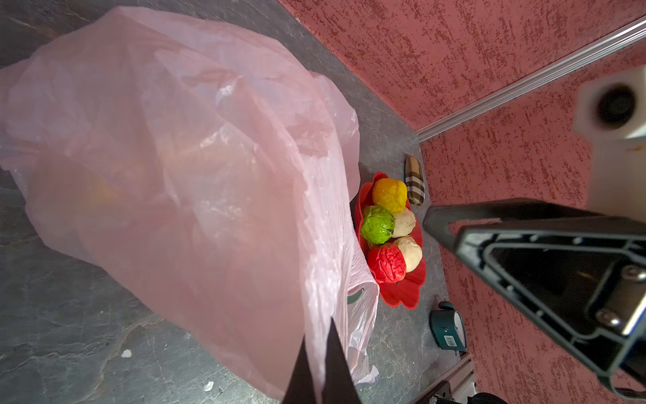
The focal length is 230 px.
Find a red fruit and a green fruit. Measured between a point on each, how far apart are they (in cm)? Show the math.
Red fruit: at (387, 263), depth ≈ 40.7 cm
Green fruit: at (378, 226), depth ≈ 42.1 cm
Offset across the image ≈ 6.1 cm
Depth offset = 42.1 - 40.7 = 1.4 cm
Distance = sqrt(offset across the image^2 + depth offset^2) = sqrt(6.1^2 + 1.4^2) = 6.3 cm
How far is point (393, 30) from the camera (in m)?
0.55
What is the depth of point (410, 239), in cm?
47.6
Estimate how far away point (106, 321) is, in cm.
18.5
